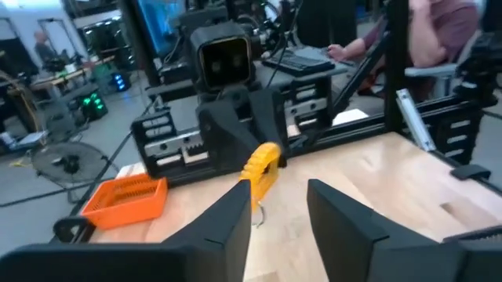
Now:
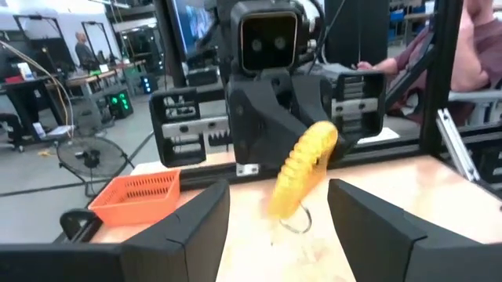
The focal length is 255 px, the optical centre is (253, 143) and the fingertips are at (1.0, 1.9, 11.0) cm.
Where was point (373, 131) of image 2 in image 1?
[326, 125]
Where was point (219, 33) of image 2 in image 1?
[185, 48]
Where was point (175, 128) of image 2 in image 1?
[156, 147]
